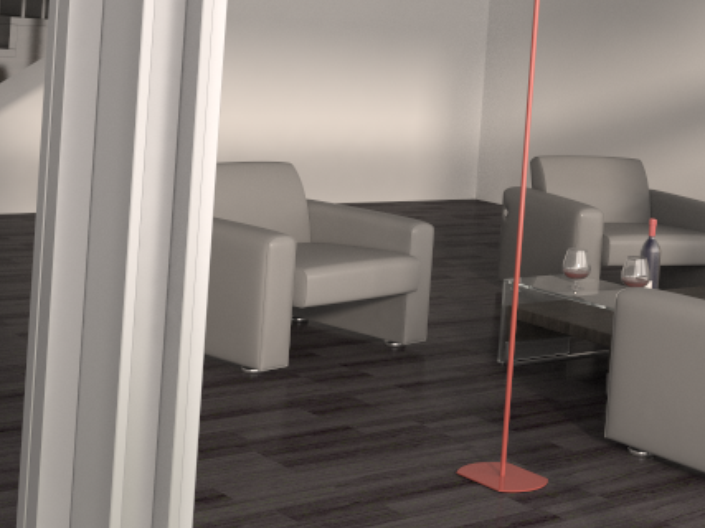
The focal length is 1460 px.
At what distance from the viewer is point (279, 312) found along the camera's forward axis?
221 inches

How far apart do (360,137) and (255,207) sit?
4673 millimetres

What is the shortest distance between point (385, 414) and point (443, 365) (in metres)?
0.82

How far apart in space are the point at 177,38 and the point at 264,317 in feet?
11.0

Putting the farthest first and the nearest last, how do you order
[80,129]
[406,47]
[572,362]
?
1. [406,47]
2. [572,362]
3. [80,129]

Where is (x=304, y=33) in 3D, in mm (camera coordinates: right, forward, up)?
(-347, 10428, 1638)

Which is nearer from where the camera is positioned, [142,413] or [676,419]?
[142,413]

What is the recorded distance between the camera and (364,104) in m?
10.8

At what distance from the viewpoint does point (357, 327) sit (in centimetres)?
635

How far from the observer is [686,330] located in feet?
15.1

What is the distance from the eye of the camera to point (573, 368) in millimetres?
6034

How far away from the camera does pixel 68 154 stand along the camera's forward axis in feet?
7.58

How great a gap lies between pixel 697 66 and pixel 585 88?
1.09 meters

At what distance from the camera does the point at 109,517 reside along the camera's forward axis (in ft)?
7.62

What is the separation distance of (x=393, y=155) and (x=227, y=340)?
5.54 m

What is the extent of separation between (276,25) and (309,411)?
5.53 metres

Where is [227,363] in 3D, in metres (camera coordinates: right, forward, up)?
(-0.48, 5.84, -0.38)

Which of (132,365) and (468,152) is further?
(468,152)

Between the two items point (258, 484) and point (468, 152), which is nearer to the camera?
point (258, 484)

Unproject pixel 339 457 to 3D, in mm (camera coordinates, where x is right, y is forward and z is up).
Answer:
(-34, 4700, -596)

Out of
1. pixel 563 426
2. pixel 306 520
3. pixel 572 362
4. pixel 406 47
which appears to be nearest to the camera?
pixel 306 520

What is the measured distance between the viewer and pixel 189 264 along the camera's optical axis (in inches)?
91.3

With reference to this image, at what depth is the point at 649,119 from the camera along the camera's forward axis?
33.0 feet
